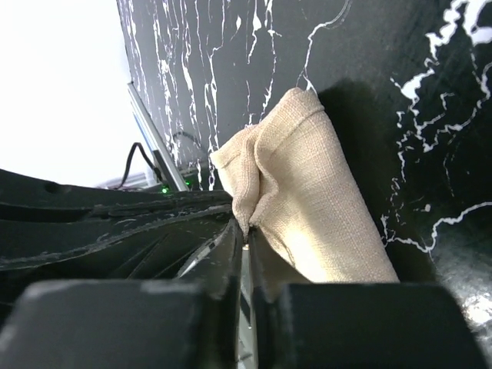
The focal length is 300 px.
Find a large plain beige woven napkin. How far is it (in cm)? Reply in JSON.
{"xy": [284, 172], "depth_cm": 13.8}
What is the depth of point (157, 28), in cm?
32.9
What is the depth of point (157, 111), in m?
0.451
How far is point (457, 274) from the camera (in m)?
0.100
